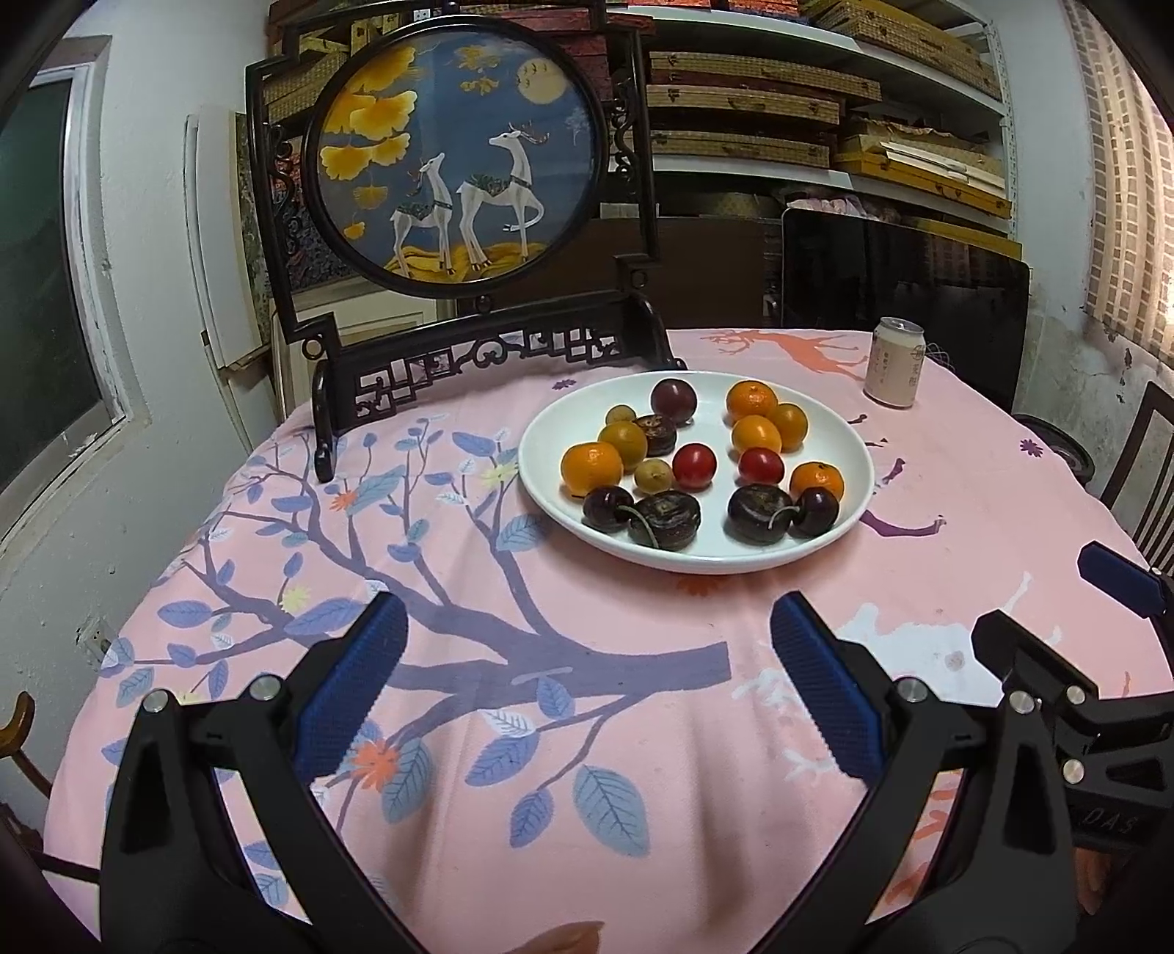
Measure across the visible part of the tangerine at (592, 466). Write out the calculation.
Real span ≈ 4.0 cm
Endpoints: (562, 477), (620, 456)
Span in the image = √((620 − 562)² + (477 − 456)²) = 62 px
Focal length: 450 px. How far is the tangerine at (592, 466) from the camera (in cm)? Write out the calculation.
Distance from the camera = focal length × real span / span in the image = 450 × 4.0 / 62 = 29.0 cm
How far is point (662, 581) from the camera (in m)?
0.250
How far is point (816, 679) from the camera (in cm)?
8.3
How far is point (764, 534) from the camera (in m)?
0.246
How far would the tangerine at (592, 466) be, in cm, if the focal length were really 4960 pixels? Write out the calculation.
Distance from the camera = focal length × real span / span in the image = 4960 × 4.0 / 62 = 320.0 cm
